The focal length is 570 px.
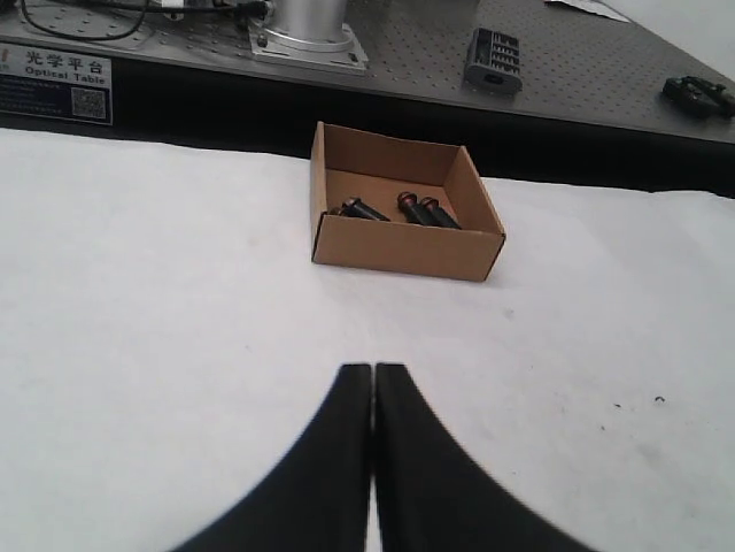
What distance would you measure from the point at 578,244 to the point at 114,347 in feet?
1.422

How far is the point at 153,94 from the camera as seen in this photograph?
57.2 centimetres

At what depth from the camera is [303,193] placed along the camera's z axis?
0.530 metres

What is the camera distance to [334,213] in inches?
19.74

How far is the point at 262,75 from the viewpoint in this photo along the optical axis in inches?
22.93

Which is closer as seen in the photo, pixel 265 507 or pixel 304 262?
pixel 265 507

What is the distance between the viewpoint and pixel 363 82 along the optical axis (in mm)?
628

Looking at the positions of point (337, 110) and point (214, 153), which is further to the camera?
point (337, 110)

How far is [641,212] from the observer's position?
662 mm

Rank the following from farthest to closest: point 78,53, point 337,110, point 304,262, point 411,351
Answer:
point 337,110
point 78,53
point 304,262
point 411,351

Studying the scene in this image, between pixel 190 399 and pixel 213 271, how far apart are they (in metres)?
0.114

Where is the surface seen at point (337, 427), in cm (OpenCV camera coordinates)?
(-0.5, 2.7, 8.9)

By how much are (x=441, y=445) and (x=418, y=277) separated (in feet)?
1.272

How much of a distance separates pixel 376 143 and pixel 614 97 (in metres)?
0.422

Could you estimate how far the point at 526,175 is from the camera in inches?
28.32

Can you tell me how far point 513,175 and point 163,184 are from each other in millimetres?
428

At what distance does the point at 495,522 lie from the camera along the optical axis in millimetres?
65

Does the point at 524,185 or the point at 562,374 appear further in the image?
the point at 524,185

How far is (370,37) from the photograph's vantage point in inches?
29.74

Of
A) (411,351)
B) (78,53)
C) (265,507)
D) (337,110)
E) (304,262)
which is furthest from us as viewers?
(337,110)

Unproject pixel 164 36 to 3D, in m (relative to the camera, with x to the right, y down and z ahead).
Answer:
(-0.212, -0.225, 0.596)

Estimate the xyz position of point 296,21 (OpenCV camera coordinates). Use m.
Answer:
(-0.078, -0.251, 0.622)

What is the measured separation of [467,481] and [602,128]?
709 mm
